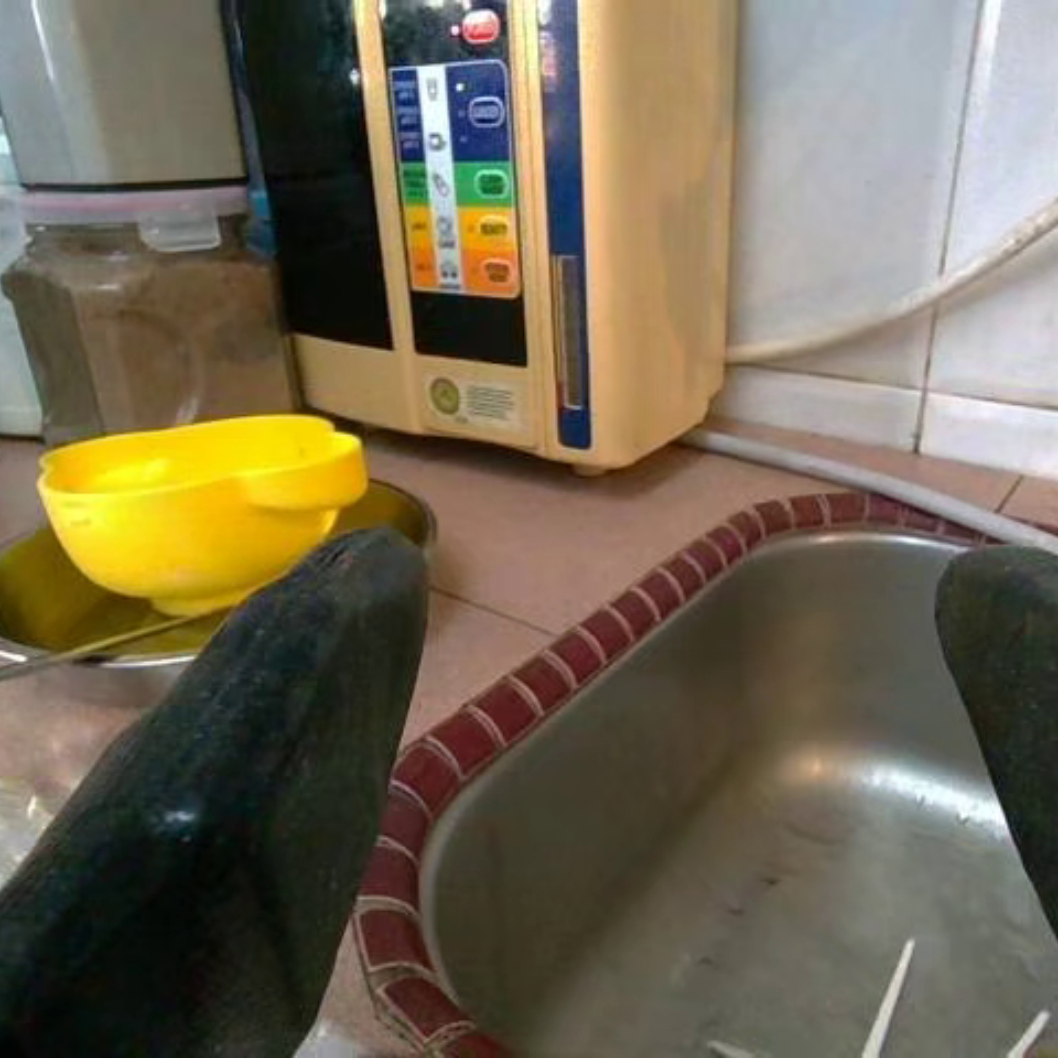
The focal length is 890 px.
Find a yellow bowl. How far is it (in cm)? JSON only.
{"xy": [186, 516], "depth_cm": 28.9}
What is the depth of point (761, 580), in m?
0.404
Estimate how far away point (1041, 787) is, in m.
0.081
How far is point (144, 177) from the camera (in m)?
0.430
